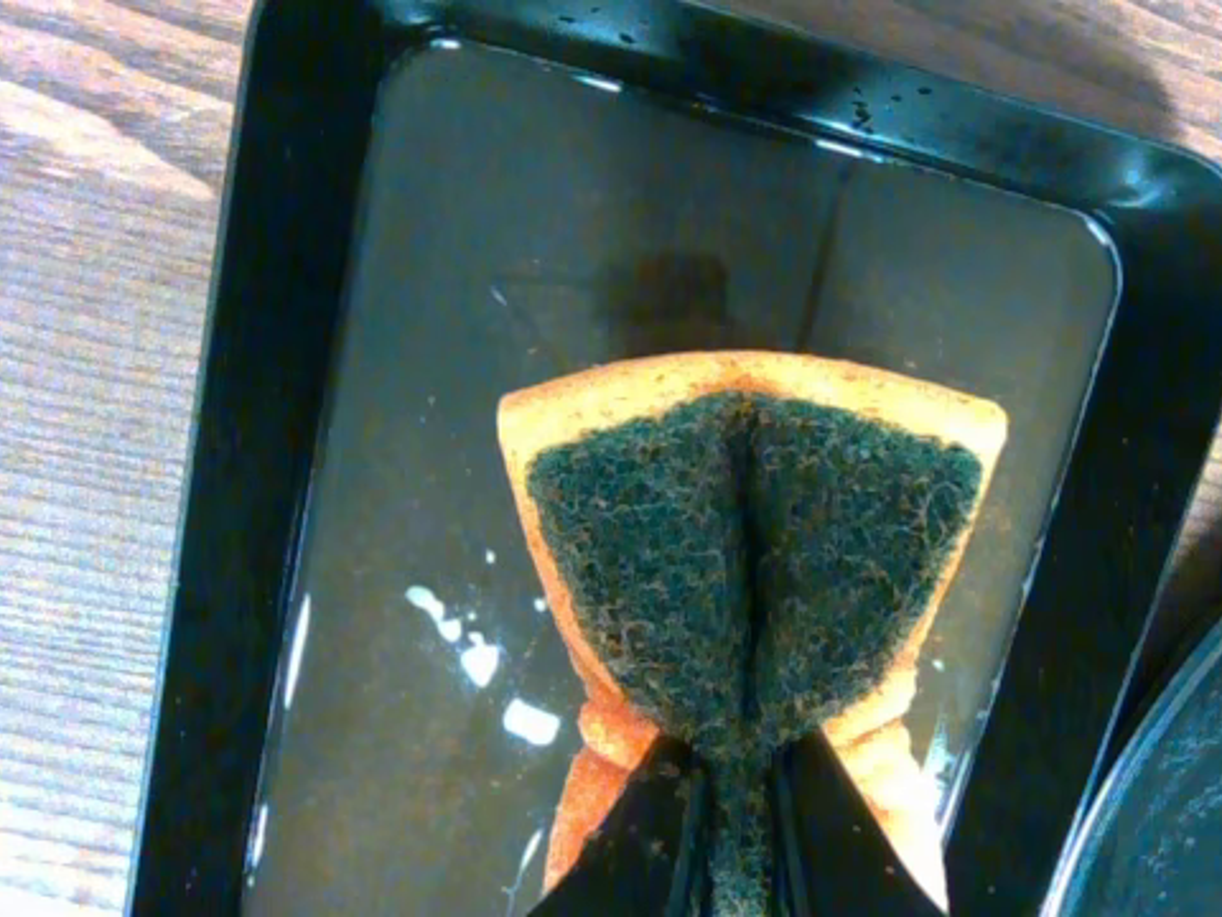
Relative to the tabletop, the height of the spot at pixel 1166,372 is 1 inch.
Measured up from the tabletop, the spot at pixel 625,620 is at 4 inches.
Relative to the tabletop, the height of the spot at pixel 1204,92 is 0 inches.
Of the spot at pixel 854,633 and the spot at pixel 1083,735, the spot at pixel 1083,735 is lower.
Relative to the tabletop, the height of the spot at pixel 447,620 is 0 inches.
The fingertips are 4 inches off the tabletop.
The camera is 8 inches above the tabletop.
